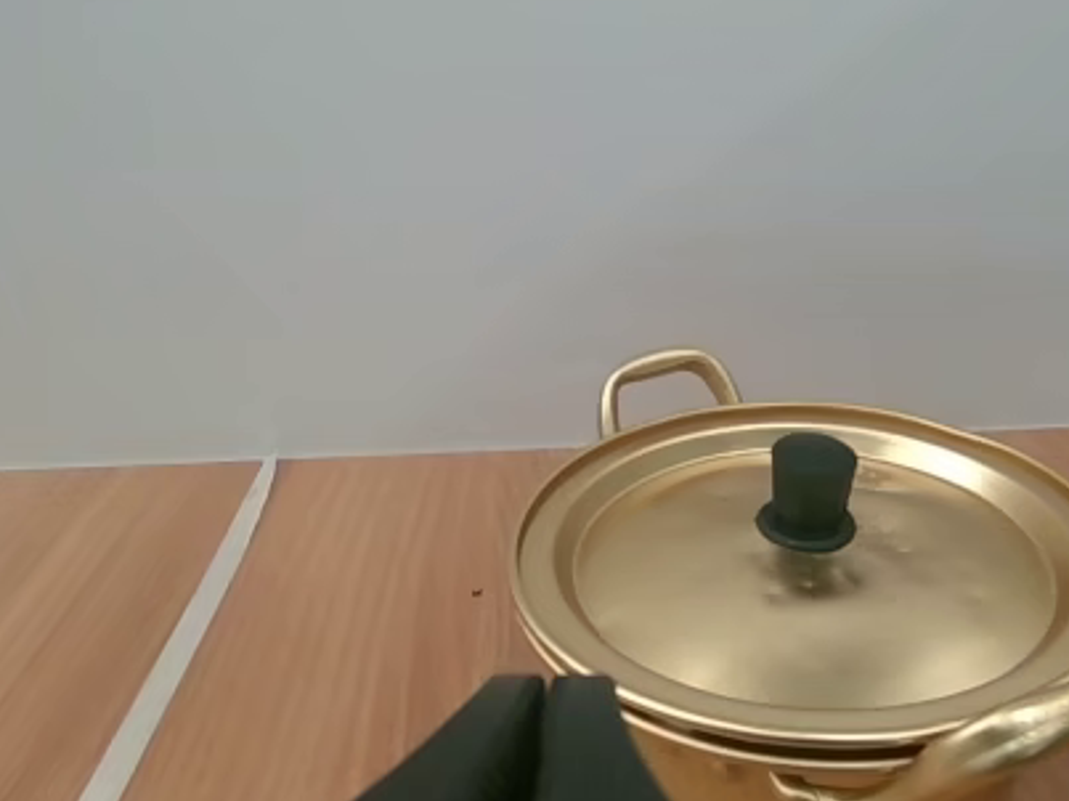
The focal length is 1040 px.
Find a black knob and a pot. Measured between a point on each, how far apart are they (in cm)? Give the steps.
Black knob: pixel (805, 518), depth ≈ 28.4 cm
Pot: pixel (850, 614), depth ≈ 26.1 cm
Offset across the image ≈ 2.4 cm
Depth offset = 28.4 - 26.1 = 2.3 cm
Total distance = sqrt(offset across the image^2 + depth offset^2) = sqrt(2.4^2 + 2.3^2) = 3.3 cm
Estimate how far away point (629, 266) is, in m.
0.463
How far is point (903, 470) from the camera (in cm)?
34.0
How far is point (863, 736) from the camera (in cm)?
21.9
